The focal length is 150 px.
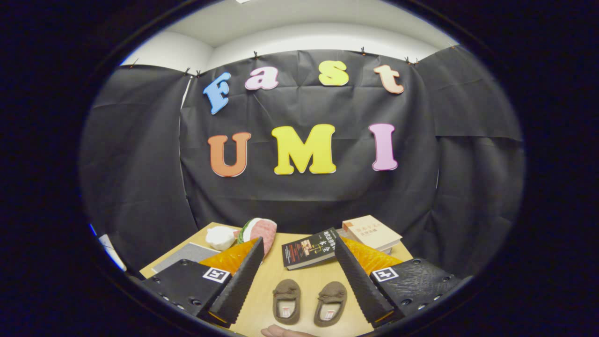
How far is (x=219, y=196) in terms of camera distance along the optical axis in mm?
934

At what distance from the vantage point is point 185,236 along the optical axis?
0.84 metres

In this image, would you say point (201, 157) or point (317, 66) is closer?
point (317, 66)

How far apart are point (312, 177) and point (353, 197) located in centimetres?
27.6

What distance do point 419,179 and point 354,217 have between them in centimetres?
51.4

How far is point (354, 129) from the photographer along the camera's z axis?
0.80m

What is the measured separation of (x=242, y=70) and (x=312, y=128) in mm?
824

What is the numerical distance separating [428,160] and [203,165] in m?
1.58

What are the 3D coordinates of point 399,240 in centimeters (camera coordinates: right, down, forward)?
(36.6, 30.4, 43.2)

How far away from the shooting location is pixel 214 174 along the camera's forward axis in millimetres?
926

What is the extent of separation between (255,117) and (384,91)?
2.804ft

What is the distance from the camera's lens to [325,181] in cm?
84.5

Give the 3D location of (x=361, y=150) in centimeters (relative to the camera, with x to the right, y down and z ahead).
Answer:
(32.7, -14.1, 80.1)

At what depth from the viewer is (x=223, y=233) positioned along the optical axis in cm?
59.1

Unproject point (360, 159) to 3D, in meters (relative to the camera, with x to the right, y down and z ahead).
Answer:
(0.321, -0.077, 0.806)

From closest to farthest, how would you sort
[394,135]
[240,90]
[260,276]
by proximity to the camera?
[260,276] < [394,135] < [240,90]

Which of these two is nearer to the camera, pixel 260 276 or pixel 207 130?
pixel 260 276

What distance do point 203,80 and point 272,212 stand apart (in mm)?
1429

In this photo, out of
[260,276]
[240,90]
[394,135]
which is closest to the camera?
[260,276]

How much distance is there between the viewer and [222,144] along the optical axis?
0.90 m

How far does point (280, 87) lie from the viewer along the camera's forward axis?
0.83 m

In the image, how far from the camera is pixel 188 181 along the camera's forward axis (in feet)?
3.08

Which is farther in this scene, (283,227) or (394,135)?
(283,227)
